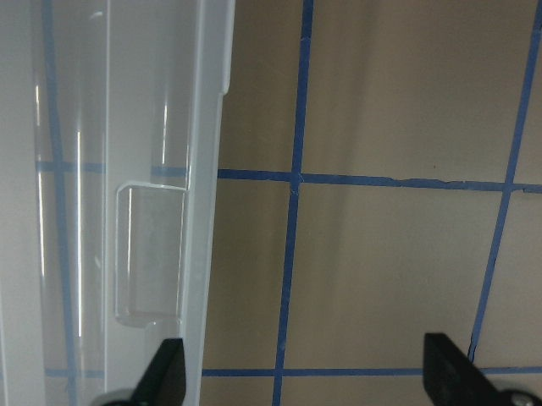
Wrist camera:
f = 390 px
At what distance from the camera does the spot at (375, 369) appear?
48.4 cm.

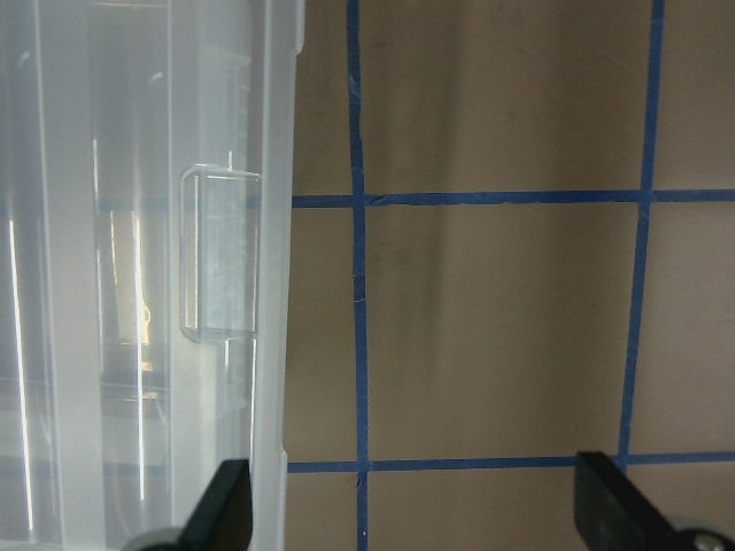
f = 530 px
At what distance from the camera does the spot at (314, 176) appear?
43.2 cm.

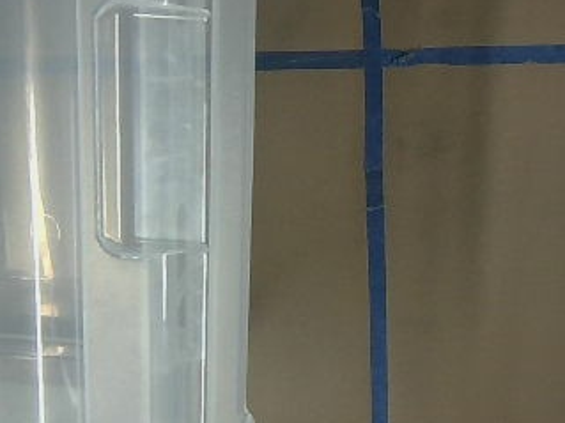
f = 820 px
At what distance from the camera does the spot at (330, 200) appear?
46.8 cm.

